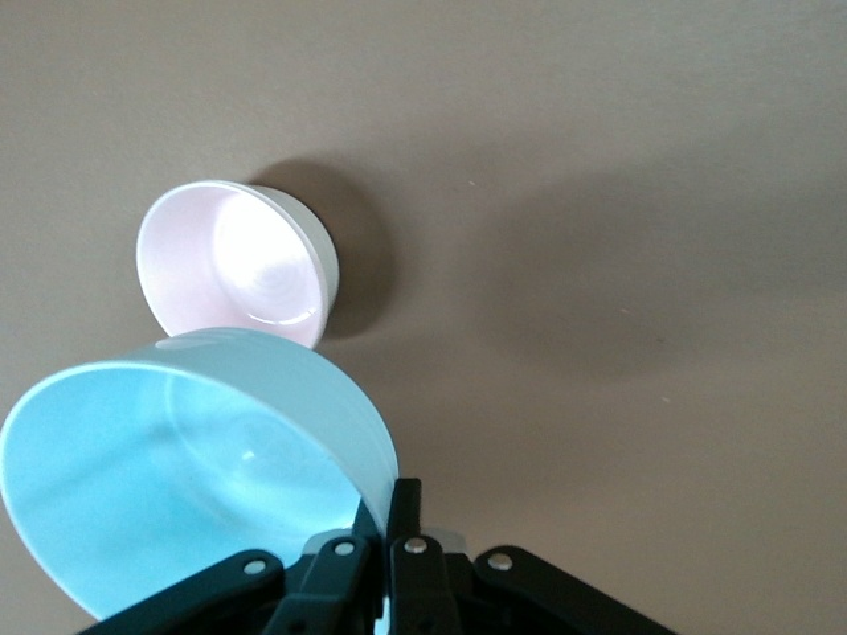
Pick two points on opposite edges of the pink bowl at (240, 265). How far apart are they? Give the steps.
Physical span ≈ 11.4 cm
Opposite edges: (137, 253), (337, 270)
Apparent span = √((337 − 137)² + (270 − 253)²) = 201 px
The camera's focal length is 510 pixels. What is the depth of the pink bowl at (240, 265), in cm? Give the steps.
Depth = focal length × physical span / apparent span = 510 × 11.4 / 201 = 28.9 cm
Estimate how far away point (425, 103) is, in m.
0.276
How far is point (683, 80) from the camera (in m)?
0.242
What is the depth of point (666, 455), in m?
0.319
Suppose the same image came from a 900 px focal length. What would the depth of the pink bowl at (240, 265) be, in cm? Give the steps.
Depth = focal length × physical span / apparent span = 900 × 11.4 / 201 = 51.0 cm
